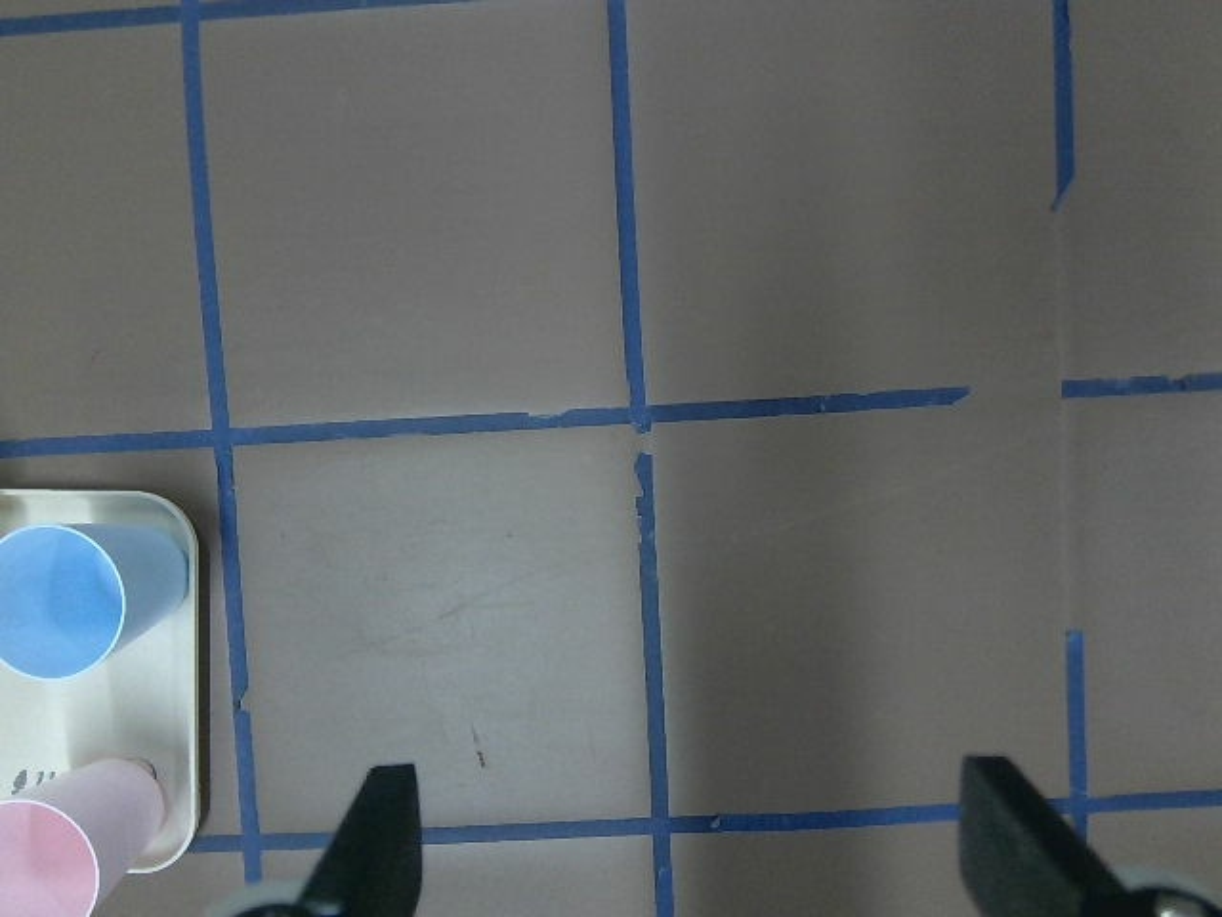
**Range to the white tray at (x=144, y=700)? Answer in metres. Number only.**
0.517

